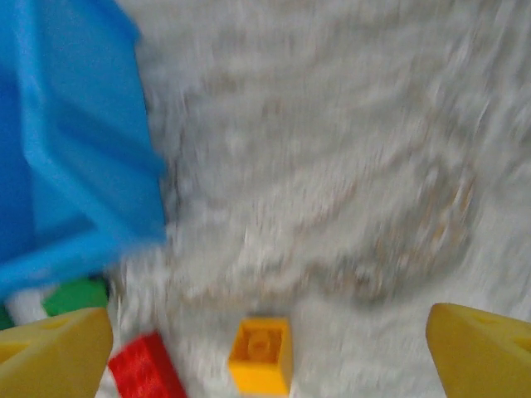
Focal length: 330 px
In the camera image, which side of the green brick at (84, 293) is the gripper on: left or right?
Answer: Right
Horizontally speaking, does the red lego at (144, 373) need to move left or right to be in the middle of the image?
Answer: Right
